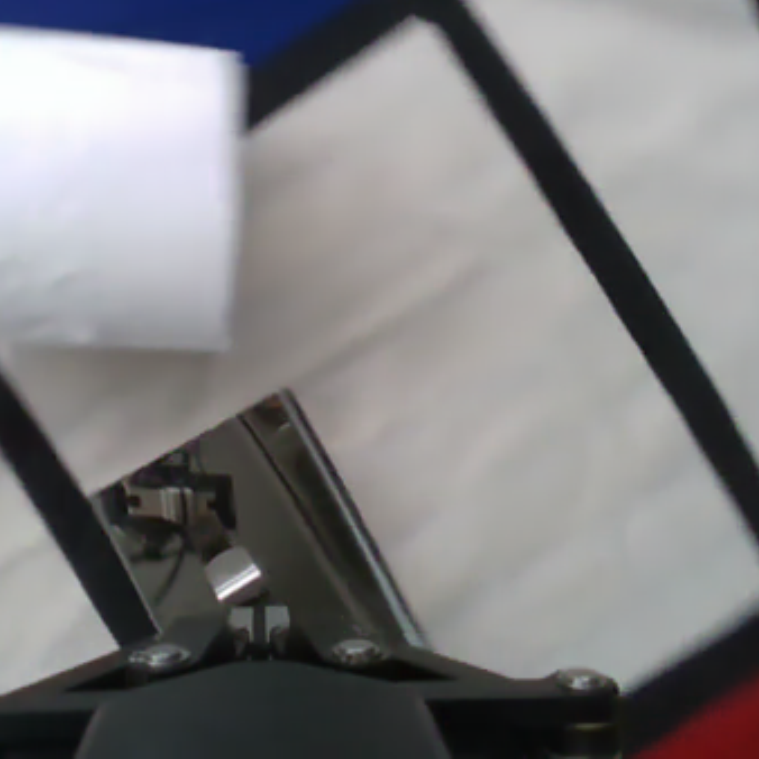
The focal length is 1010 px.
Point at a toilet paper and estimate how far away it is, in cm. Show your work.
Pixel: (70, 131)
Opposite edges: (62, 344), (74, 34)
Size in pixels = sqrt((74 - 62)^2 + (344 - 34)^2) = 310 px
Real size: about 11.0 cm
Distance from the camera = focal length * real size / size in pixels = 1010 * 11.0 / 310 = 35.8 cm
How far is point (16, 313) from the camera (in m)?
0.35
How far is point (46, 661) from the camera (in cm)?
43.8
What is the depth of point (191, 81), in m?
0.35
